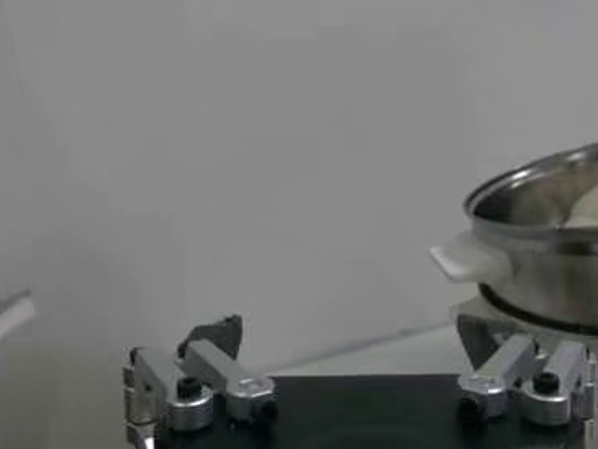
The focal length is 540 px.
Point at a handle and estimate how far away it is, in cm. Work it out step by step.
Pixel: (472, 263)
Endpoints: (446, 274), (496, 249)
Span in pixels = √((496 - 446)² + (274 - 249)²) = 56 px
Real span ≈ 4.1 cm
Distance = focal length × real span / span in pixels = 540 × 4.1 / 56 = 39.5 cm
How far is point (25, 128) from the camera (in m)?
0.657
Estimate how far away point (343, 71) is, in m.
0.687
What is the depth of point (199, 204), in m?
0.697
